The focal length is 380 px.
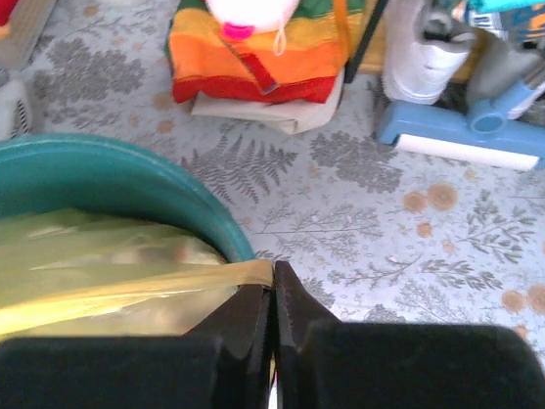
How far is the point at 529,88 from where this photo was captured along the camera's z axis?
0.40 m

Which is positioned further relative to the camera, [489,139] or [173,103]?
[173,103]

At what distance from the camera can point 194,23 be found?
496 mm

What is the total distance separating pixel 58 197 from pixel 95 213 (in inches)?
1.13

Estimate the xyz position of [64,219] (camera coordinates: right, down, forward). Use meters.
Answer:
(-0.152, 0.011, 0.275)

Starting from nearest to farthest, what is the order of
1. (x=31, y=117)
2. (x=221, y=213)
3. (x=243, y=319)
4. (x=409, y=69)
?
(x=243, y=319)
(x=221, y=213)
(x=409, y=69)
(x=31, y=117)

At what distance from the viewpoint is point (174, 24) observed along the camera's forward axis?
1.624ft

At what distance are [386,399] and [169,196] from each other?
0.23 meters

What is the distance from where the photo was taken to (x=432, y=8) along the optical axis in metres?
0.45

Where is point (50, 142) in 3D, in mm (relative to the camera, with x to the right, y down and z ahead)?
(-129, -36, 221)

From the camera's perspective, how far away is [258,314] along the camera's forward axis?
0.09m

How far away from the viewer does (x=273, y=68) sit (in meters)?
0.49

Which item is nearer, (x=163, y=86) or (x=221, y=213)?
(x=221, y=213)

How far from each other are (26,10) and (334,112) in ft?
1.32

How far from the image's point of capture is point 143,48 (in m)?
0.55

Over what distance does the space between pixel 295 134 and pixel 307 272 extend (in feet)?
0.62

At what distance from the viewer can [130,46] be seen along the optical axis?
0.55 metres

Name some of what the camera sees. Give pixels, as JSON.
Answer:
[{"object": "flat stretched strip", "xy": [124, 289]}]
